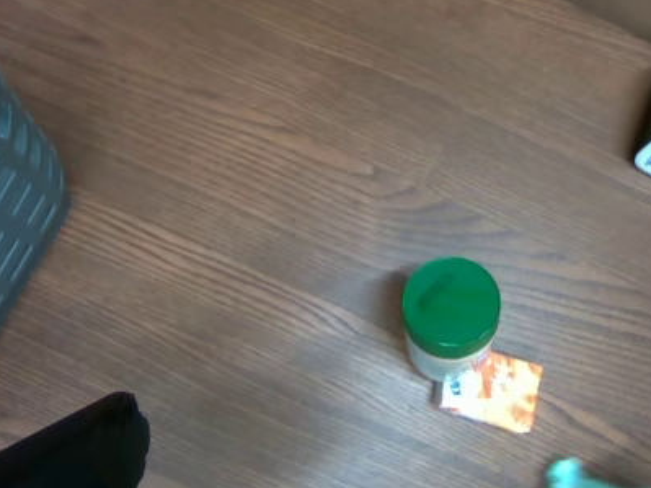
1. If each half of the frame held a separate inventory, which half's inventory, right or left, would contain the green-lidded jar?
right
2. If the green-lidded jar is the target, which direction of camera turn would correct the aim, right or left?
right
